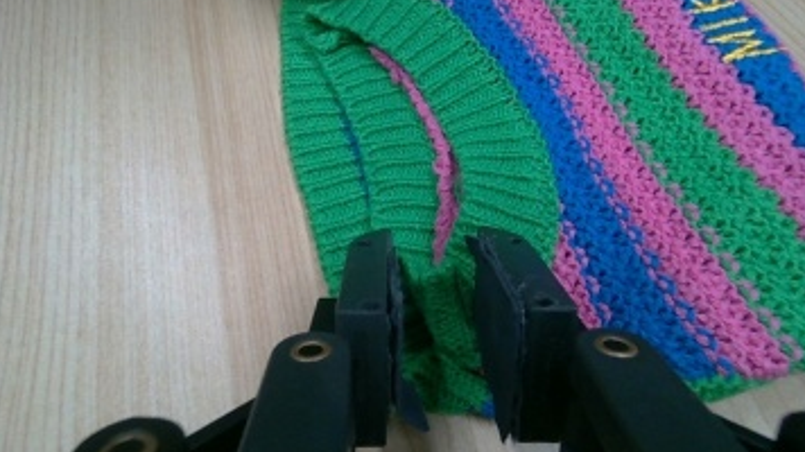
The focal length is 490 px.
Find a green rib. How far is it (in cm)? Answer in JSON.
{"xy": [797, 285], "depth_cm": 8.8}
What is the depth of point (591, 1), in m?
0.141
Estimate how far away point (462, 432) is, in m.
0.102
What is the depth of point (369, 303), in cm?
7.3
